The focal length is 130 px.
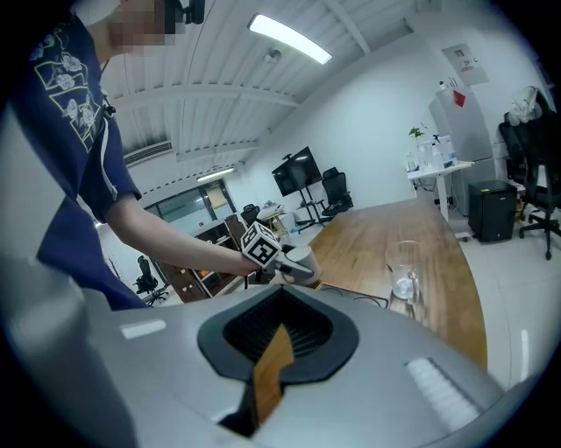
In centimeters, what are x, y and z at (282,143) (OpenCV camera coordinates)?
(1.3, -199.3, 312.5)

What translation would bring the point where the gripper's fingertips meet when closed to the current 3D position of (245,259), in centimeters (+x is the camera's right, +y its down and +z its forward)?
(-7.8, 3.7, 19.3)

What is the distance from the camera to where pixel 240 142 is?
343.0cm

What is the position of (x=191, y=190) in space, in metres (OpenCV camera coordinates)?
(-3.129, -1.070, 3.998)

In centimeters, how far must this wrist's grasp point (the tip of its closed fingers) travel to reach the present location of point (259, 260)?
19.9

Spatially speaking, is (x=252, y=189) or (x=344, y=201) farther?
(x=252, y=189)

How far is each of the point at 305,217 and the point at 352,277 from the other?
3321 millimetres

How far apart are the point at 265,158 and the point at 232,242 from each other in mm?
2868

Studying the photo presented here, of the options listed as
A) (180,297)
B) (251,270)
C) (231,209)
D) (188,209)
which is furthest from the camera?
(231,209)

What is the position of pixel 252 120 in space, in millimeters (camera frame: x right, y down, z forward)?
(-689, -2382, 2641)

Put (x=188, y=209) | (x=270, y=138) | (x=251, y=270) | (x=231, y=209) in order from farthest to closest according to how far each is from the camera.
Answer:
(x=231, y=209)
(x=188, y=209)
(x=270, y=138)
(x=251, y=270)

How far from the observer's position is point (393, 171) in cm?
171.6

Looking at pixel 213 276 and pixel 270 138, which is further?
pixel 270 138

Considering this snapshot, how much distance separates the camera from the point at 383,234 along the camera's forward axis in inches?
17.55

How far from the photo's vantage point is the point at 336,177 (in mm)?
2402

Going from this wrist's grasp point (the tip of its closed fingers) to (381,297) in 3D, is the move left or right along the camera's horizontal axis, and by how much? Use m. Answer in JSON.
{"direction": "right", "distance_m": 0.230}

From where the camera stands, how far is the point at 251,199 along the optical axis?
15.778ft

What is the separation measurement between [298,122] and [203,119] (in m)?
1.991

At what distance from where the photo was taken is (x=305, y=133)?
2.584 m

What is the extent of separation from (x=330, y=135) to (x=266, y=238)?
9.070ft

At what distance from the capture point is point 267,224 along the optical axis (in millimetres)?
3542

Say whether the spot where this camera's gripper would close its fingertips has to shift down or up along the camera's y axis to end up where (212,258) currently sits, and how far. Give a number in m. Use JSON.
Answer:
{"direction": "down", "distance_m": 0.029}

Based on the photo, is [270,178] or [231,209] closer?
[270,178]

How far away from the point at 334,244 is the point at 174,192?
4.938m

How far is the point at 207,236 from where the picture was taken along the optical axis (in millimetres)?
1901

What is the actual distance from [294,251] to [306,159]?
2.547 metres

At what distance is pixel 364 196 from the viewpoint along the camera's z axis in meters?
2.246
